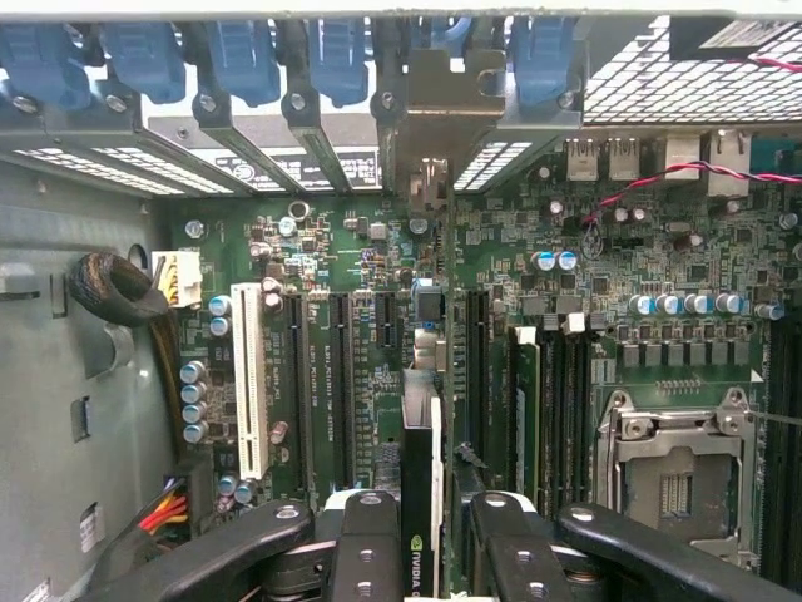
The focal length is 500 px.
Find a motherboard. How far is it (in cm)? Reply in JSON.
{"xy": [597, 341], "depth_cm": 22.7}
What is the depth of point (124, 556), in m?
0.171
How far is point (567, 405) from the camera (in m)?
0.225
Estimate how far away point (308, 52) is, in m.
0.101
